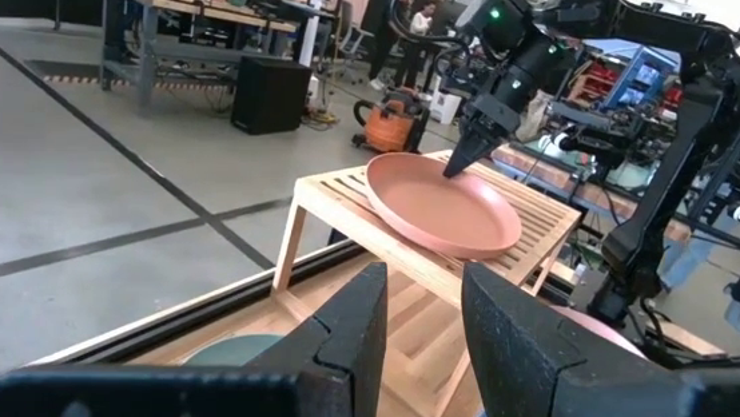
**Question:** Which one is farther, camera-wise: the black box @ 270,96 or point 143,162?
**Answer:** Looking at the black box @ 270,96 and point 143,162, the one further back is the black box @ 270,96.

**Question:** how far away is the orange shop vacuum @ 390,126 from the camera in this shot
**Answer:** The estimated depth of the orange shop vacuum @ 390,126 from the camera is 12 ft.

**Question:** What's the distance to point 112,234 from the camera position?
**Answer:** Point 112,234 has a depth from the camera of 6 ft.

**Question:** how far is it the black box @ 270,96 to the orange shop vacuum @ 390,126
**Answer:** As the crow flies, the black box @ 270,96 to the orange shop vacuum @ 390,126 is 3 ft.

